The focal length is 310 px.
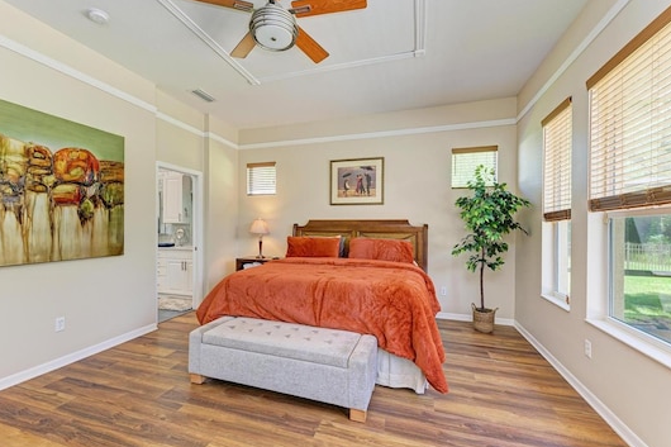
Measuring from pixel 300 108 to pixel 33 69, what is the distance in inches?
114

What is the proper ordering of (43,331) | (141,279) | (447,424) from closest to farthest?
1. (447,424)
2. (43,331)
3. (141,279)

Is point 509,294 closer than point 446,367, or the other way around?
point 446,367

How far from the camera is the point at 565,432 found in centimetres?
203

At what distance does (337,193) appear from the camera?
4971 mm

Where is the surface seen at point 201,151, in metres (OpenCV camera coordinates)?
(-2.06, -1.10, 4.68)

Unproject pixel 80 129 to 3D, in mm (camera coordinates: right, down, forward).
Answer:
(-2437, -891, 2828)

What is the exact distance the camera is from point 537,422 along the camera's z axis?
2.12 metres

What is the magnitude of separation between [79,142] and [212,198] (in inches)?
78.7

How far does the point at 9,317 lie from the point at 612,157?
15.1ft

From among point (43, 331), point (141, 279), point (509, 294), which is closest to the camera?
point (43, 331)

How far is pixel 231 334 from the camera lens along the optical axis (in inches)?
93.0

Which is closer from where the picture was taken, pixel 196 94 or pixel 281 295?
pixel 281 295

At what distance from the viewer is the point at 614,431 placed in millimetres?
2048

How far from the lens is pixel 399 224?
4.64 metres

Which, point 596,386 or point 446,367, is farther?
point 446,367

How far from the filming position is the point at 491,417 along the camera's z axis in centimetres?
215

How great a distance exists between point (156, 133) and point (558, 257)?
15.6 feet

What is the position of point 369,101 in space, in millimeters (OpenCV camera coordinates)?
(433, -1655, 4350)

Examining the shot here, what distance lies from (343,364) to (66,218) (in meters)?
2.78

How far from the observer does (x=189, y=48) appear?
293cm

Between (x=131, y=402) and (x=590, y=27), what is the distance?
4.35m

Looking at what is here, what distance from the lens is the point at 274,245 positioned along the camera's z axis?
5.24 m
